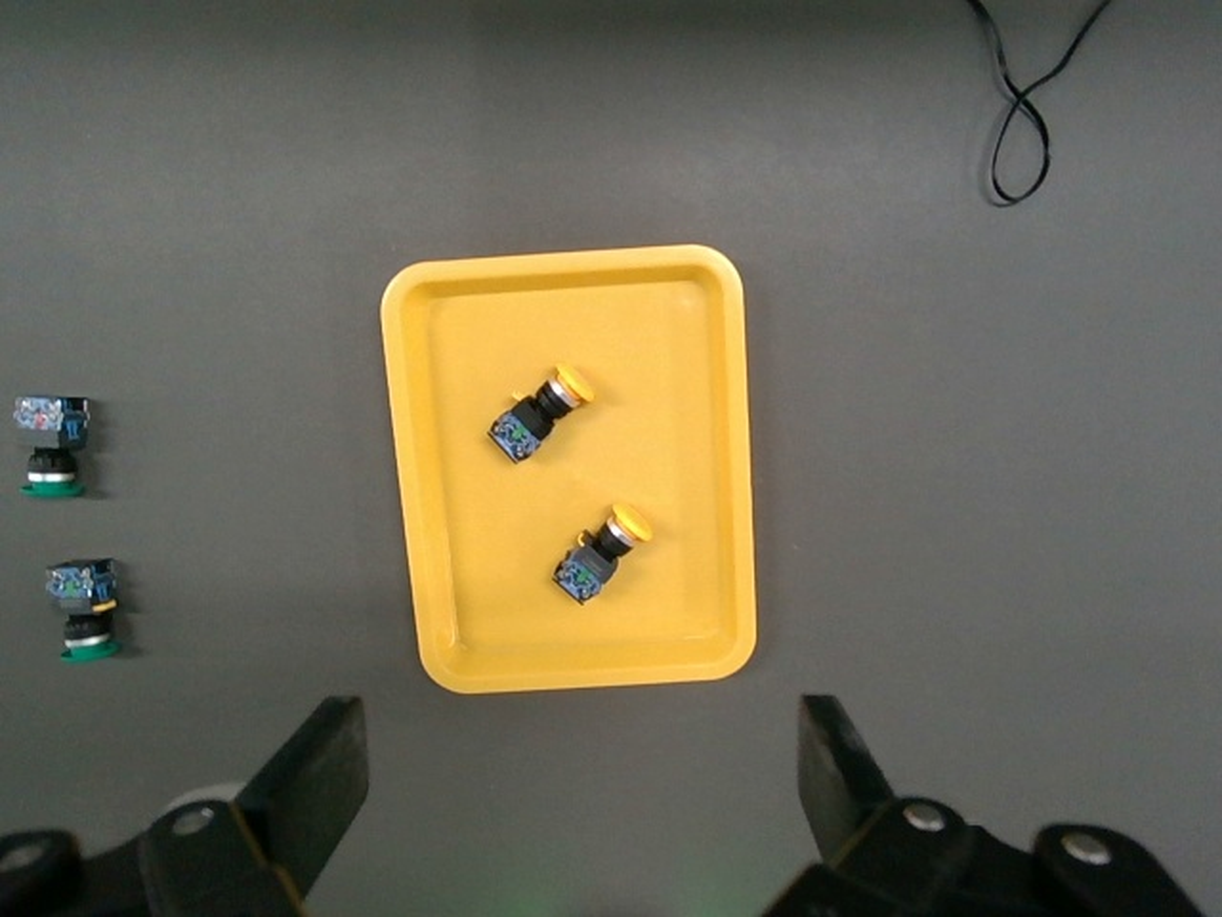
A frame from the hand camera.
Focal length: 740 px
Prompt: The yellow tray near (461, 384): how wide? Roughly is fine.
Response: 27 cm

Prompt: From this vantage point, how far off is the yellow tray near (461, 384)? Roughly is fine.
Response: 58 cm

